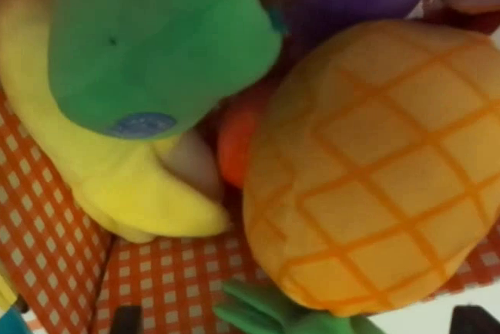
How far is it from the green avocado-like plush at (157, 49) over to the pineapple at (389, 166) (m)? Answer in a sentence.
=> The distance separating the green avocado-like plush and the pineapple is roughly 0.072 meters.
What's the minimum gripper opening that fits around the pineapple (m)? Answer in a sentence.
=> A grasp on the pineapple requires a jaw opening of about 0.096 meters.
How far off is the pineapple from whoever took this picture (m)? Answer in a sentence.
=> From the viewpoint of this photo, the pineapple is 0.158 meters away.
